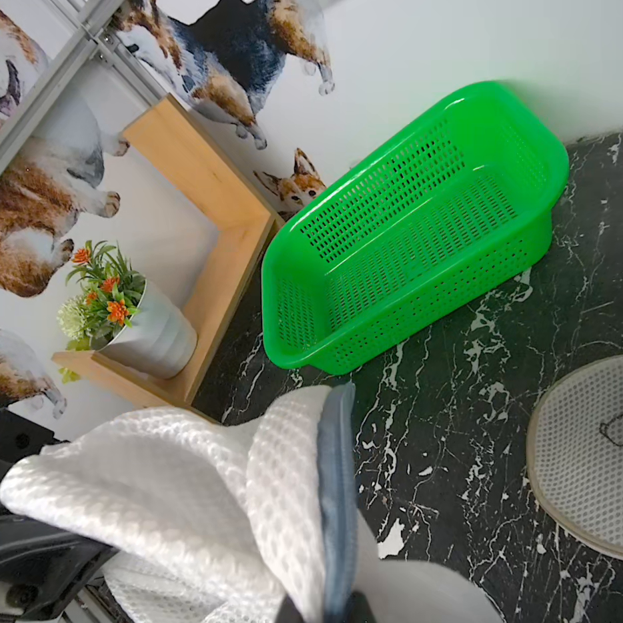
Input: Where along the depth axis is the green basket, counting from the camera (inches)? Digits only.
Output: 24.9
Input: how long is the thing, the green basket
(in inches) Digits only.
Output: 14.9
